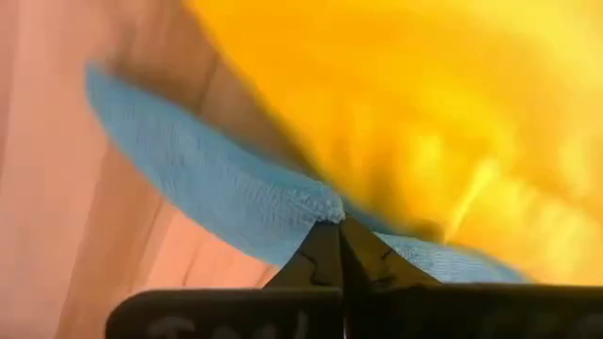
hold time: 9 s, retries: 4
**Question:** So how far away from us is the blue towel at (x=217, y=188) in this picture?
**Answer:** Approximately 15.0cm.

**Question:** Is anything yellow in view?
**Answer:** Yes, there is.

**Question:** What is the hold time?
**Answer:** 9 seconds

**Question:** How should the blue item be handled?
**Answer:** Pinch a fold and lift slowly.

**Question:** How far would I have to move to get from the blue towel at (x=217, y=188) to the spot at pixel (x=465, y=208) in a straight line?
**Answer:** Approximately 13.9cm.

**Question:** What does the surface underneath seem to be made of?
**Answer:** It seems to be made of wood.

